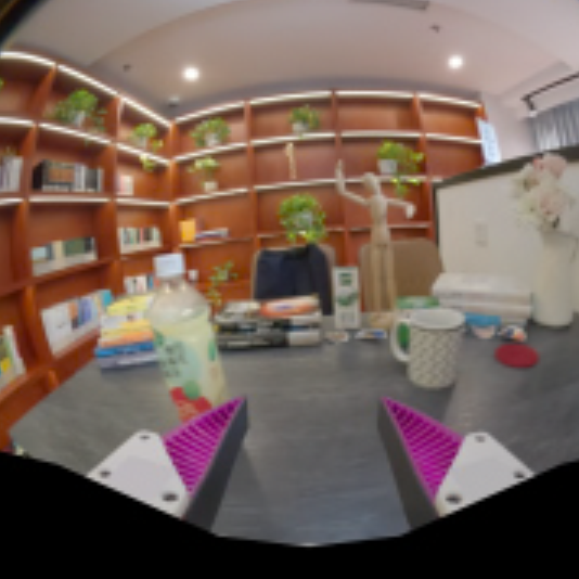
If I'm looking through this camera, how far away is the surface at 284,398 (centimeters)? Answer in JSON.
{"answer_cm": 39.9}
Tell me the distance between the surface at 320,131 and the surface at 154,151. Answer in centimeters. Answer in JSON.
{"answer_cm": 154.3}
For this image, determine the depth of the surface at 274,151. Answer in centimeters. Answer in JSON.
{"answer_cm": 244.7}
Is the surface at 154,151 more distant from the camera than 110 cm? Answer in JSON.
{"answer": true}
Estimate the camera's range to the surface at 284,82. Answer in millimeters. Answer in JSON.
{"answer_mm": 2166}
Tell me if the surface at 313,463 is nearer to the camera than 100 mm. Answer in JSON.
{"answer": false}
